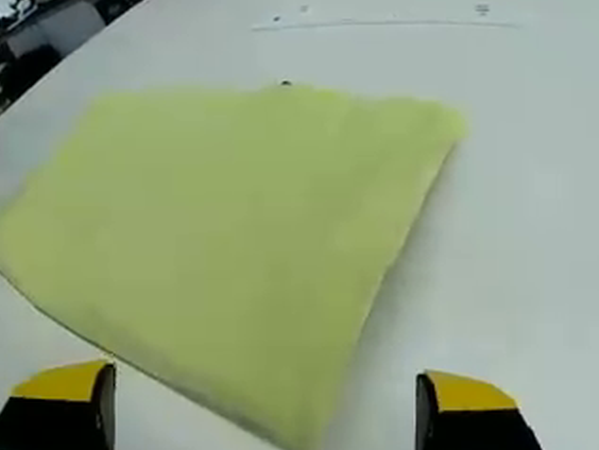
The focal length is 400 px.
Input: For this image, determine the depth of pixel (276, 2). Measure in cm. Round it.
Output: Close to 46cm.
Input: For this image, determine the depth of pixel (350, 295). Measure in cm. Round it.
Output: Close to 16cm.
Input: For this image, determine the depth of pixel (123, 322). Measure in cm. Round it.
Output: Close to 19cm.
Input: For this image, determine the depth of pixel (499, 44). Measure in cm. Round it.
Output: Close to 27cm.
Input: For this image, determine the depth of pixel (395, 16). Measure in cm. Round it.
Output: Close to 35cm.
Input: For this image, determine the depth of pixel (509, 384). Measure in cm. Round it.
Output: Close to 13cm.
